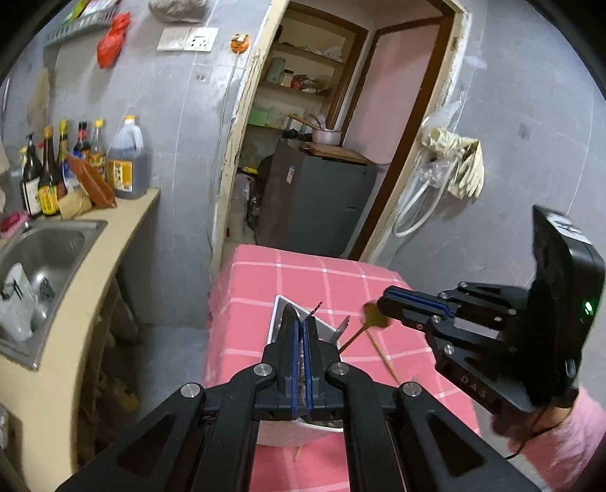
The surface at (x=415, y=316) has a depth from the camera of 144 mm.
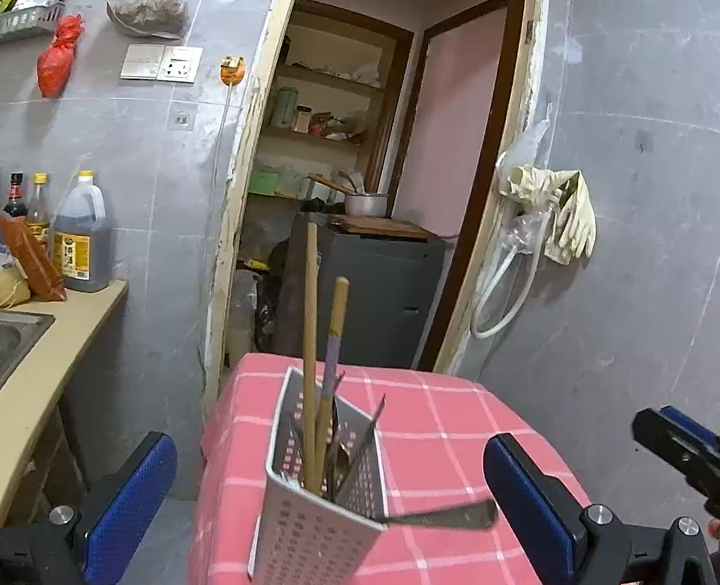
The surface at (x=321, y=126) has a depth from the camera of 2021 mm.
